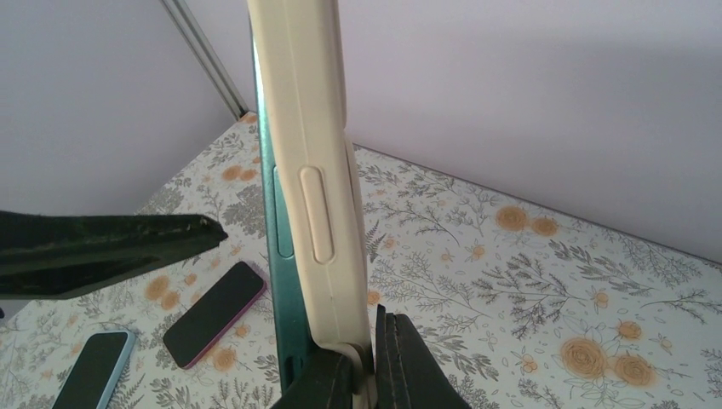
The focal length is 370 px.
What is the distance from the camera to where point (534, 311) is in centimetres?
39.8

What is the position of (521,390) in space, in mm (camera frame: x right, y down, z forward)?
(155, 179, 355)

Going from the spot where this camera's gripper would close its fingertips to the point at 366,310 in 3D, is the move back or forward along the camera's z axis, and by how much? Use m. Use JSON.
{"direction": "back", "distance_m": 0.024}

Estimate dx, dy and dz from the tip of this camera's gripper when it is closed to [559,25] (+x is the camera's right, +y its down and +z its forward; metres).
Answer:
(0.163, -0.186, 0.207)

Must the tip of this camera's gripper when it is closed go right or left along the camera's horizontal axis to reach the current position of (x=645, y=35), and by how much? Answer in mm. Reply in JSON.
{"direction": "right", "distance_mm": 210}

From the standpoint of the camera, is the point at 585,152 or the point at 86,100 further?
the point at 86,100

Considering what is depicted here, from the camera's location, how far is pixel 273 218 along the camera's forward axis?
0.222 ft

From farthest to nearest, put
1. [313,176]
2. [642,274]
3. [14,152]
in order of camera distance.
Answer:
[14,152] → [642,274] → [313,176]

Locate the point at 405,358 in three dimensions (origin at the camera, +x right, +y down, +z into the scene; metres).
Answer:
(0.008, 0.028, 0.069)

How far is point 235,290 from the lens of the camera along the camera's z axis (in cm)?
50.6

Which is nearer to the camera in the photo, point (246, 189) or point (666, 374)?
point (666, 374)

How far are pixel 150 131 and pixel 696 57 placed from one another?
2.645 feet

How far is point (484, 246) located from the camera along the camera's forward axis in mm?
462

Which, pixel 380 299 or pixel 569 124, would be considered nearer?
pixel 569 124

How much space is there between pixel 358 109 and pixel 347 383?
533 millimetres

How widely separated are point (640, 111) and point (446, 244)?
0.25 metres

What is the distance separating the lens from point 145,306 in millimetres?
540

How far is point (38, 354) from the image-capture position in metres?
0.53

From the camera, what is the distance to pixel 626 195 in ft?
1.28

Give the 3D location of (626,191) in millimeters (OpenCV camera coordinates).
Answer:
(281, -18, 387)

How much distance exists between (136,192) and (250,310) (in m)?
0.43

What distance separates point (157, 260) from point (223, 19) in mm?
651

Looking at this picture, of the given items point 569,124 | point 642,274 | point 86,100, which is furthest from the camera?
point 86,100

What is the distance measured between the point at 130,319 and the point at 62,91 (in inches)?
15.35

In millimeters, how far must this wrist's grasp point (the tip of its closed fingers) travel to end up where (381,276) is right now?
382

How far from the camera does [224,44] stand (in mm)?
690

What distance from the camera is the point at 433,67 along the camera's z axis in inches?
16.42
